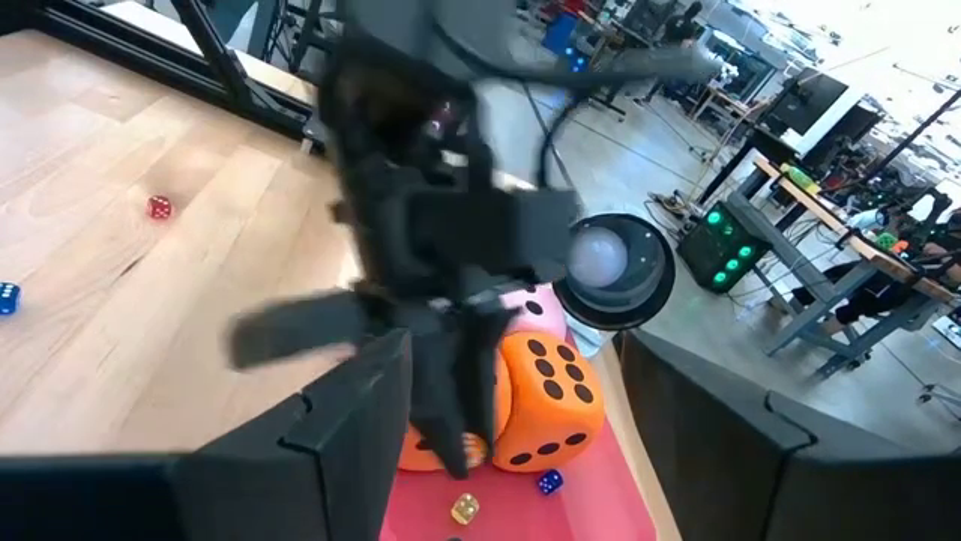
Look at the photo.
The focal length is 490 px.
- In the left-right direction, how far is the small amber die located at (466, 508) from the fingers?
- 0.7 inches left
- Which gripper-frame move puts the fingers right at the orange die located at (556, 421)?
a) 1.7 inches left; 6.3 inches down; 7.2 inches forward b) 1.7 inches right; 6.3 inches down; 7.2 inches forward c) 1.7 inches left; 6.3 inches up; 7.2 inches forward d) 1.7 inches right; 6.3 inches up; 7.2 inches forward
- b
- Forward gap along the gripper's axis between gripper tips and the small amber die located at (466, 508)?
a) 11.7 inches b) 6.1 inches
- b
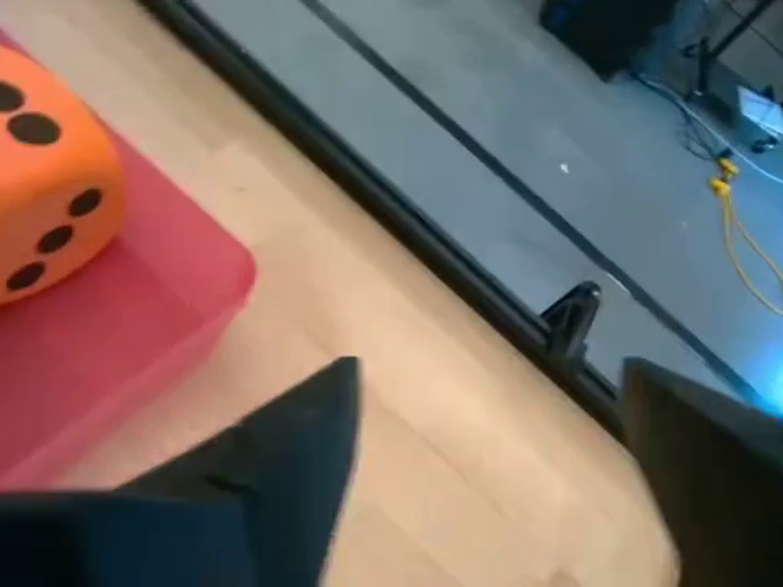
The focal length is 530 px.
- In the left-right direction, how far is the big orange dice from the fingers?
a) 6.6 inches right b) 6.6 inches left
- b
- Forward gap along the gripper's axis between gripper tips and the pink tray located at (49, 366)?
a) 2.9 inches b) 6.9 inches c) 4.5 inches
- c
